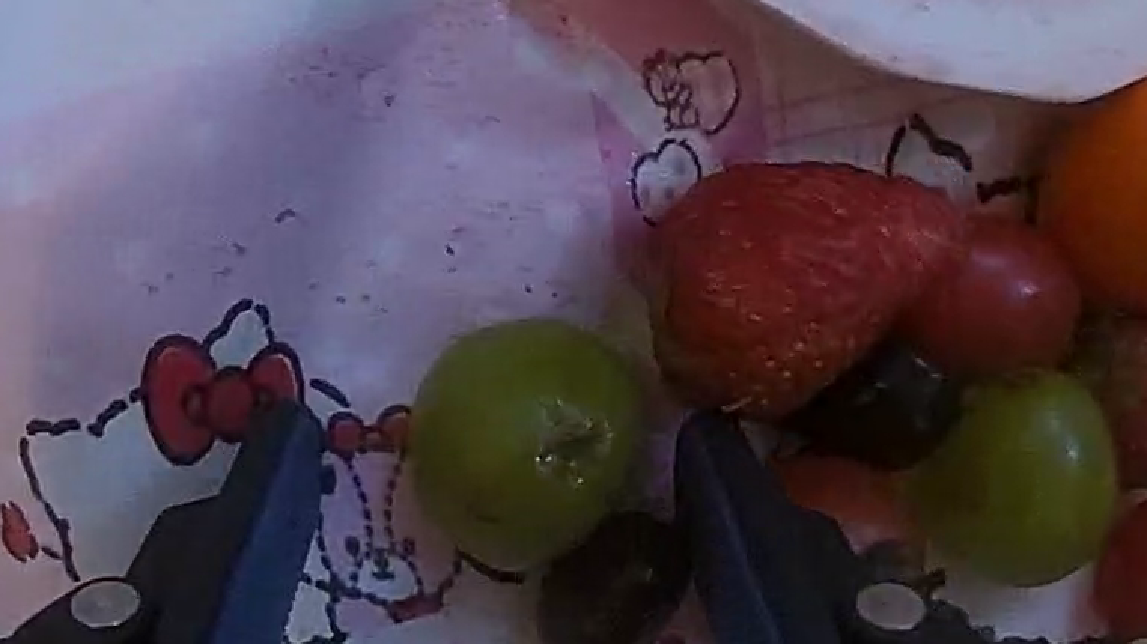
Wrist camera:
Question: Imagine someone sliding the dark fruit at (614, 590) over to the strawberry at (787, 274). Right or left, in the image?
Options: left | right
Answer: right

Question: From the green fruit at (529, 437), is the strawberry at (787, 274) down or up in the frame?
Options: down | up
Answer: up

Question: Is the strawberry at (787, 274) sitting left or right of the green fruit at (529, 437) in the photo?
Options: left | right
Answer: right

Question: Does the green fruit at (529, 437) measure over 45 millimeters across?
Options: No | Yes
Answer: No

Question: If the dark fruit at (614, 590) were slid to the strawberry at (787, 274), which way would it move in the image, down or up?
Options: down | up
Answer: up

